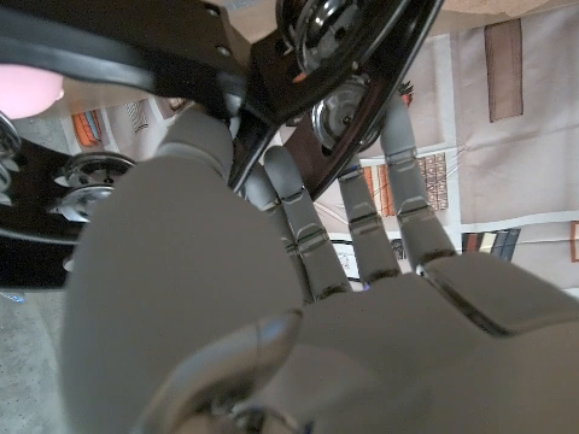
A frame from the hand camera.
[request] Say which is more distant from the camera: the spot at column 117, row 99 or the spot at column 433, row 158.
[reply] the spot at column 117, row 99
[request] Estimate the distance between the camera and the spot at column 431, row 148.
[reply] 21.1 inches
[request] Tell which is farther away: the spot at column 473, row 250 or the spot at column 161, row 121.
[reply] the spot at column 161, row 121
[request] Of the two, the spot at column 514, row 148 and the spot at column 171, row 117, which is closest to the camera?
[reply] the spot at column 514, row 148
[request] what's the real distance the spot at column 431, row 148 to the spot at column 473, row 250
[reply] 8.2 inches
